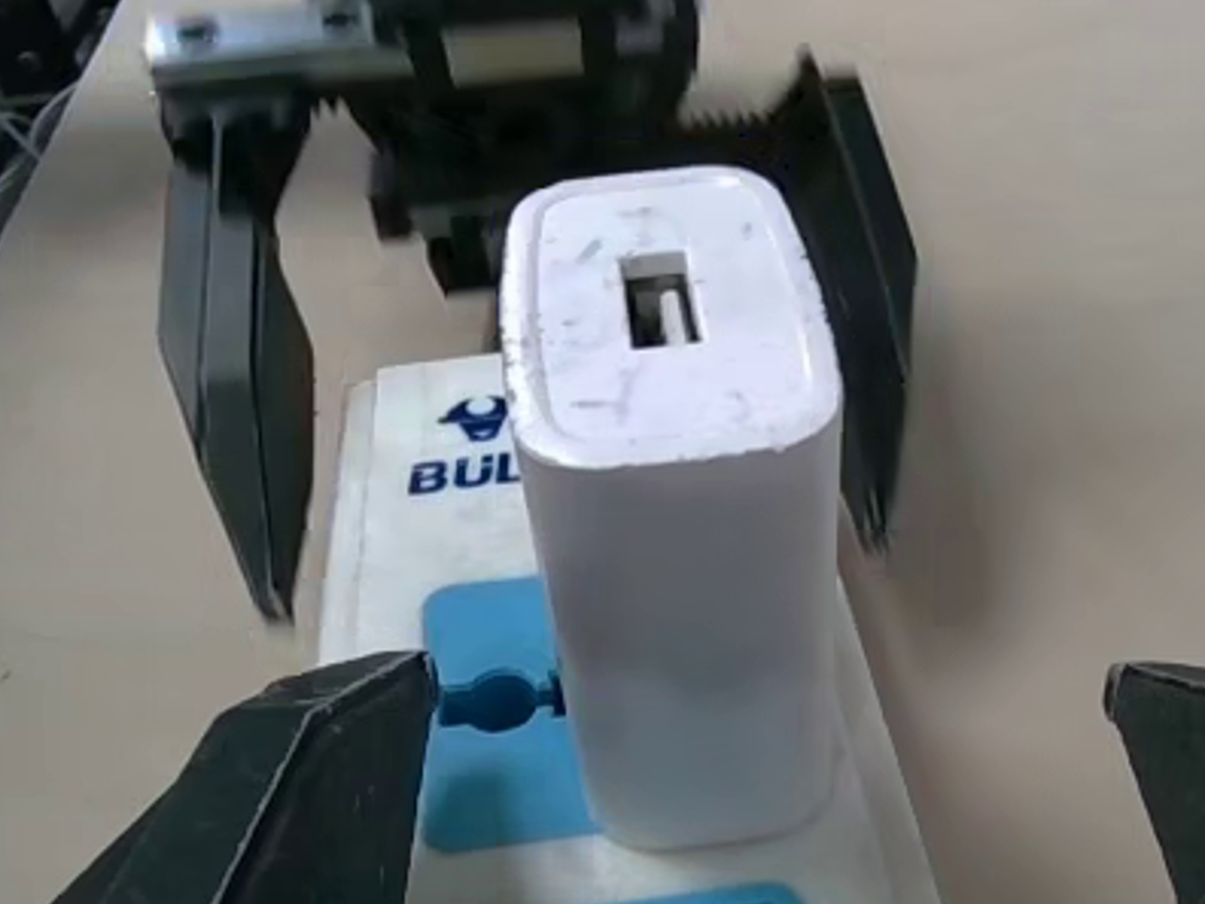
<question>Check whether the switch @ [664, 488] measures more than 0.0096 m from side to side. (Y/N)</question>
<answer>Y.</answer>
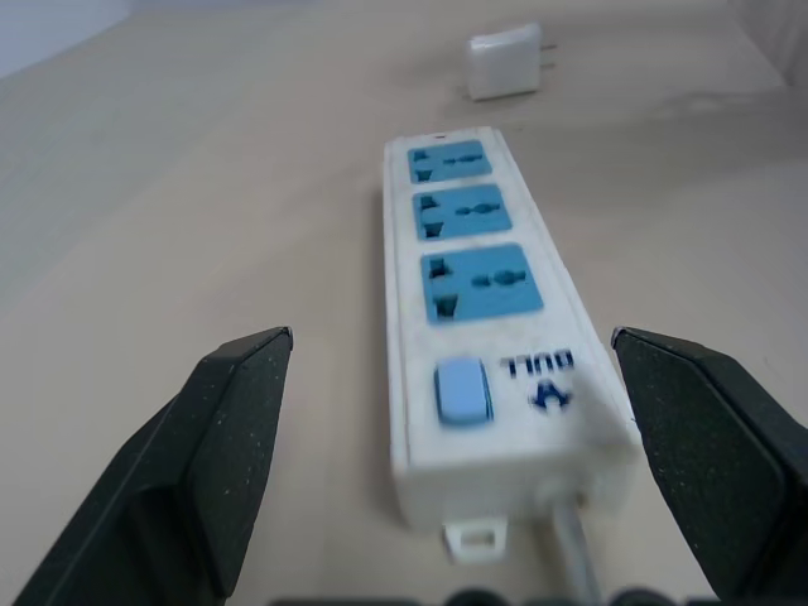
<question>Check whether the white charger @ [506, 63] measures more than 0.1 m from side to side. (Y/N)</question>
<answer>N.</answer>
